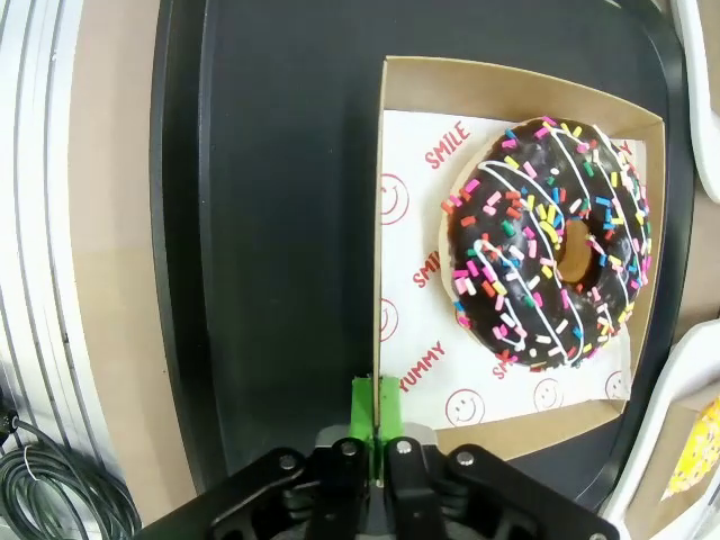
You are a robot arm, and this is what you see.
- From this vantage point, how far off is the dark chocolate donut at pixel column 551, row 242? Reply in plain English.
- The dark chocolate donut at pixel column 551, row 242 appears at a camera distance of 12.1 centimetres.
- how far away is the brown cardboard dish at pixel column 405, row 84 from the camera in this shot
Reply in plain English.
- The z-distance from the camera to the brown cardboard dish at pixel column 405, row 84 is 12.0 centimetres.
- Could you estimate how far the flat black plastic tray at pixel column 271, row 225 is from the camera? Reply in plain English.
- Seen from the camera, the flat black plastic tray at pixel column 271, row 225 lies at a depth of 13.8 centimetres.
- Give me the depth of the point at column 342, row 477. Reply in plain English.
- Looking through the camera, the point at column 342, row 477 is about 9.0 centimetres away.
- I want to know how far the point at column 575, row 376 is from the camera. Reply in plain English.
- Seen from the camera, the point at column 575, row 376 lies at a depth of 16.6 centimetres.
- Based on this photo, what's the distance between the dark chocolate donut at pixel column 551, row 242 and the brown cardboard dish at pixel column 405, row 84? Reply in plain English.
- The real-world distance between the dark chocolate donut at pixel column 551, row 242 and the brown cardboard dish at pixel column 405, row 84 is approximately 6.9 centimetres.
